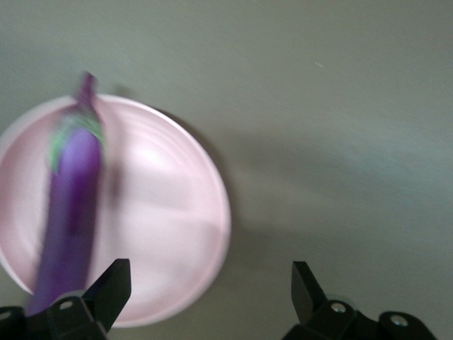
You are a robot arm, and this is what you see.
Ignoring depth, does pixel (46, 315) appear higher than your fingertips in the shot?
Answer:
No.
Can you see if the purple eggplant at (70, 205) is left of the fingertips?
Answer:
Yes
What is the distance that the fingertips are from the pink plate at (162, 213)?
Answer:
The gap is 10 cm.
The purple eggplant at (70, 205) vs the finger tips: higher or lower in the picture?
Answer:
The purple eggplant at (70, 205) is higher in the picture.
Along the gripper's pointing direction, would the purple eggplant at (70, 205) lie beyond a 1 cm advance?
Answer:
Yes
